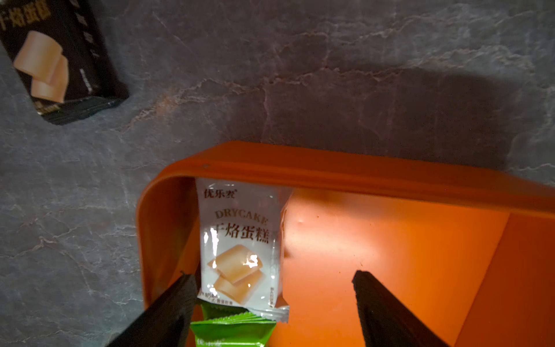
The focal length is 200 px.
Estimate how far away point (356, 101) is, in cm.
10.8
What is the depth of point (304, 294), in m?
0.140
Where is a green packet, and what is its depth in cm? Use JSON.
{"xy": [240, 329], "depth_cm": 11.7}
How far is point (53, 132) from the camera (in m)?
0.131
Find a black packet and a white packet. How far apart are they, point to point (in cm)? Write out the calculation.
Black packet: at (51, 38), depth ≈ 10.1 cm
White packet: at (240, 208), depth ≈ 9.5 cm
Gap in the image plane ≈ 12.9 cm
Depth gap = 10.1 - 9.5 = 0.6 cm
Straight-line distance = √(gap in the image plane² + depth gap²) = √(12.9² + 0.6²) = 12.9 cm
